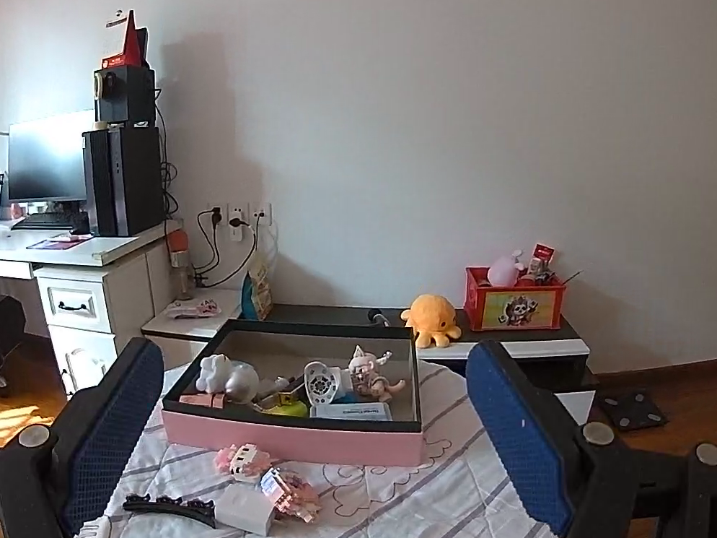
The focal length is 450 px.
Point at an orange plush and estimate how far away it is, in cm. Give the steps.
Position in the image: (433, 318)
Endpoints: (418, 295), (444, 347)
Apparent size = sqrt((444 - 418)**2 + (347 - 295)**2) = 58 px
True size ~ 18.3 cm
Depth = focal length * true size / apparent size = 450 * 18.3 / 58 = 142.0 cm
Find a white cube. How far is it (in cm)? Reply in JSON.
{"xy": [249, 511], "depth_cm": 32.9}
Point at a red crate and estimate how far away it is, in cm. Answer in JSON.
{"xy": [516, 300], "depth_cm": 134.6}
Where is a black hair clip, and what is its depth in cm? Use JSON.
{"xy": [169, 508], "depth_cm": 33.8}
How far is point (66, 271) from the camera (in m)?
1.225
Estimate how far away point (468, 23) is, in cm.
141.5
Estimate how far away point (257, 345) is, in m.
0.658
